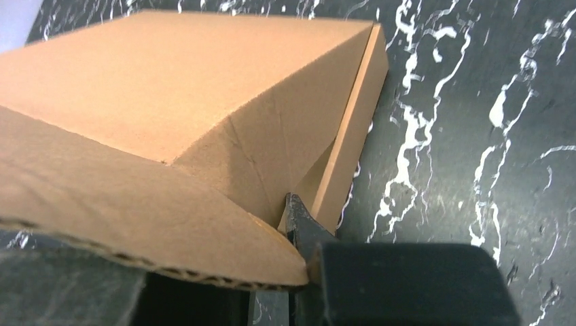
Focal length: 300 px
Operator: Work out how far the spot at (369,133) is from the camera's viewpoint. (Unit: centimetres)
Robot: Around 24.8 cm.
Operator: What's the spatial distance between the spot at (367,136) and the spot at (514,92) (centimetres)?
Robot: roughly 10.8 cm
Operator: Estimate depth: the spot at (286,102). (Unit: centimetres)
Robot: About 13.5 cm.
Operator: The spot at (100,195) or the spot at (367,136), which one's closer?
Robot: The spot at (100,195), I think.
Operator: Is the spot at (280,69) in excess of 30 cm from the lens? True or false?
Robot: false
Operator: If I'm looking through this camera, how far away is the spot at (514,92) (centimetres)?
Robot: That's 21.1 cm.
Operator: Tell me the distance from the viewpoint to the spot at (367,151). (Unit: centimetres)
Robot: 24.5 cm or so.
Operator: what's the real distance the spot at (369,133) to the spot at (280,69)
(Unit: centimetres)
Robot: About 13.2 cm, straight-line.
